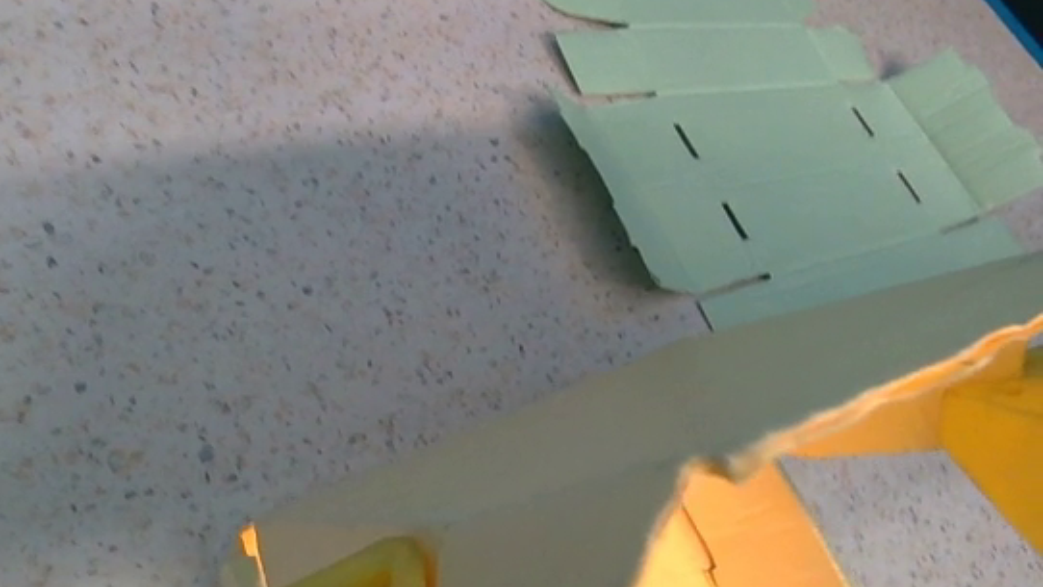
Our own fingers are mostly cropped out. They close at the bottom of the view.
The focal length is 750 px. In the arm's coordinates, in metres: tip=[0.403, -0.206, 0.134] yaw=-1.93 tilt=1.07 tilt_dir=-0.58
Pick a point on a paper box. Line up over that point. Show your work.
Paper box: at (587, 507)
Spot straight below the gripper: (437, 584)
Offset right in the picture: about 0.000 m
Offset up in the picture: about 0.000 m
Picture right, in the arm's axes = (cos(yaw), sin(yaw)) = (cos(-1.93), sin(-1.93)) = (-0.352, -0.936)
Picture up, in the arm's axes = (-sin(yaw), cos(yaw)) = (0.936, -0.352)
Move = offset right * picture right + offset up * picture up = 0.000 * (-0.352, -0.936) + 0.000 * (0.936, -0.352) = (0.000, 0.000) m
New position = tip + move = (0.403, -0.206) + (0.000, 0.000) = (0.403, -0.206) m
Distance to move = sqrt(0.000^2 + 0.000^2) = 0.000 m
Lined up before the move (within 0.02 m)? 0.000 < 0.02, so yes
